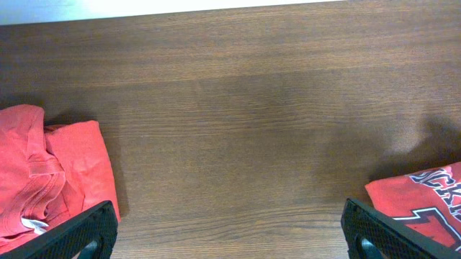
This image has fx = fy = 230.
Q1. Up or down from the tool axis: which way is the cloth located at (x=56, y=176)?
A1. Down.

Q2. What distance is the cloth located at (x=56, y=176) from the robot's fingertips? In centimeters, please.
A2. 38.1 cm.

